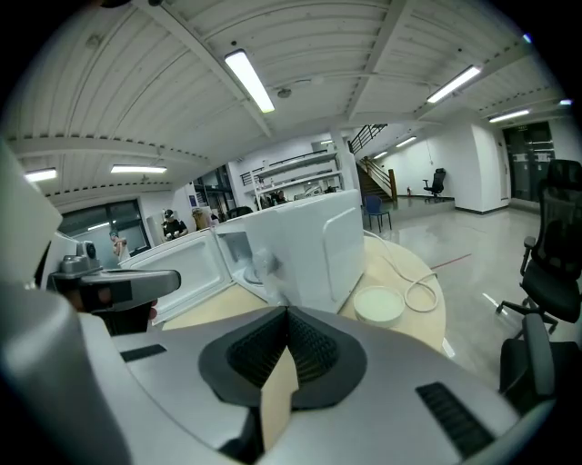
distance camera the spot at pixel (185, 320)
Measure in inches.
14.5in.

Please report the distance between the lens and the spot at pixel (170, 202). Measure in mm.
3625mm.

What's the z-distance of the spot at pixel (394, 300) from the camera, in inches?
8.9in.

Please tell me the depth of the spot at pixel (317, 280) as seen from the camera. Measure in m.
0.212m.

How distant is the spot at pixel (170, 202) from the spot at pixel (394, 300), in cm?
545.8cm.

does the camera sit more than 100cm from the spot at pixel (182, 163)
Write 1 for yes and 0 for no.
1

